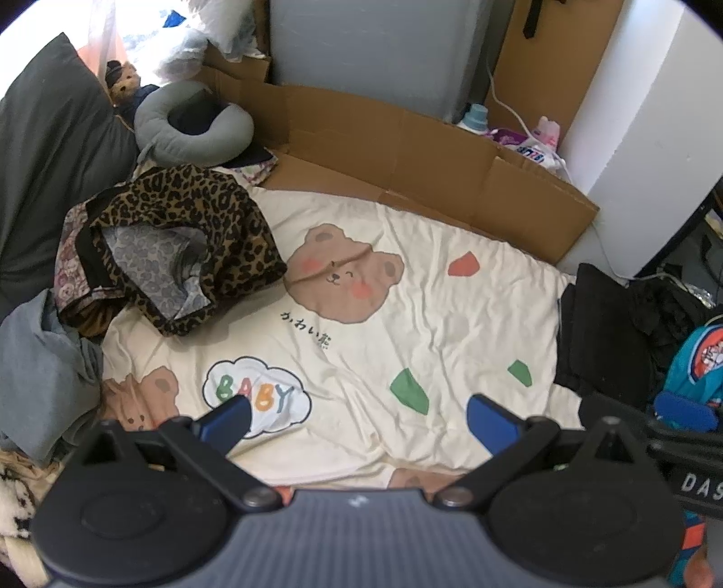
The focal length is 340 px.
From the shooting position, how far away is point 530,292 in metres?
0.649

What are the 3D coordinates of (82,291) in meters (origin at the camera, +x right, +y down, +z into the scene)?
(-0.478, -0.042, 0.431)

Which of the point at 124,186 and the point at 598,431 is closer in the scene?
the point at 598,431

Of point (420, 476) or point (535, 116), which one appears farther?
point (535, 116)

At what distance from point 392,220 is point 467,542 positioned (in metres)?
0.719

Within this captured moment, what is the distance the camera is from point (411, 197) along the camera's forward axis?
795 millimetres

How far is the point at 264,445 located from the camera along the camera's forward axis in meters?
0.472

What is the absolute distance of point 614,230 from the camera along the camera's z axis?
0.572 m

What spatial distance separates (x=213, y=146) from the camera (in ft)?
2.076

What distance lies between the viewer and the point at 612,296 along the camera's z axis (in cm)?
62.6

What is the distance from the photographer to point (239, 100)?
69.5 centimetres

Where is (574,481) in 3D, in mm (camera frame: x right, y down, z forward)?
(47, 36, 55)

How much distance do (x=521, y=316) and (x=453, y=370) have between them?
199 millimetres

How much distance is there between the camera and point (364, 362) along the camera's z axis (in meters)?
0.553

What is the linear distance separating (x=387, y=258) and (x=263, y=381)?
1.096ft

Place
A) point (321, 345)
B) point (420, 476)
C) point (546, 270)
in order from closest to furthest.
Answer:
1. point (420, 476)
2. point (321, 345)
3. point (546, 270)

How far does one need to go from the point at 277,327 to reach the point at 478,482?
532 mm

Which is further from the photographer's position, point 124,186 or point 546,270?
point 546,270

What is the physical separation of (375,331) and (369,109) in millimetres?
497

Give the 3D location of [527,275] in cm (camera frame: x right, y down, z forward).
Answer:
(36.6, -8.9, 66.9)

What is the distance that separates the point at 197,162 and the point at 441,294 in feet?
1.952

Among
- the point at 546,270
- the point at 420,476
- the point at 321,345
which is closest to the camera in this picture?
the point at 420,476

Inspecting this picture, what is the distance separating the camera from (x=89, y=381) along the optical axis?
0.404 meters
